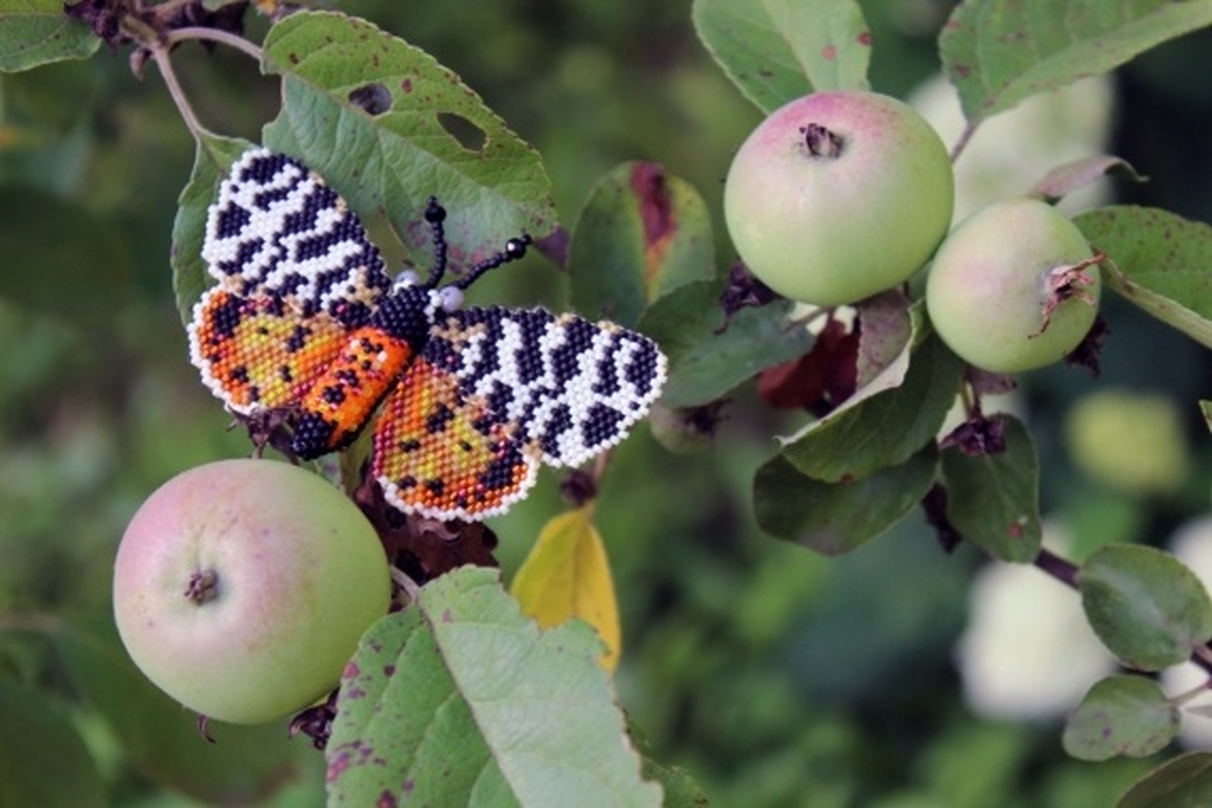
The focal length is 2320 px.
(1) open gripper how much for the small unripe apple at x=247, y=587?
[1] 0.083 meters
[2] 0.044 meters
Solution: 2
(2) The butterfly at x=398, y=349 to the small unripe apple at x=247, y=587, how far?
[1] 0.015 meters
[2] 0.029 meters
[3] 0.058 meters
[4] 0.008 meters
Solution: 3
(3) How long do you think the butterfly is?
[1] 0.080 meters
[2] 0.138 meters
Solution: 1
